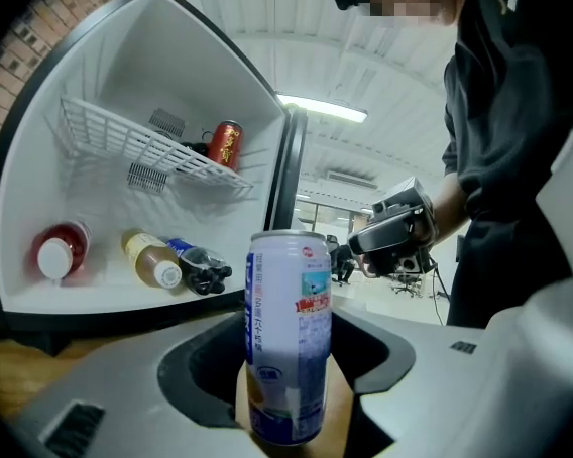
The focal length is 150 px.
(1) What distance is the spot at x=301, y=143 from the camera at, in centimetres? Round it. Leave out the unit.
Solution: 35
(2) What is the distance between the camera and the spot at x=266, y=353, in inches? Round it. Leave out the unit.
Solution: 3
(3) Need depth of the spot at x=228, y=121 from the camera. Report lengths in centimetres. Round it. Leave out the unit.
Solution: 29
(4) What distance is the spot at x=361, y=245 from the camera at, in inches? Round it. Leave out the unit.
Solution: 6
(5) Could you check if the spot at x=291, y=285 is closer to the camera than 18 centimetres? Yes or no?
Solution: yes
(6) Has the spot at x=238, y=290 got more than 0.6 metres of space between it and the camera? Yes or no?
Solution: no
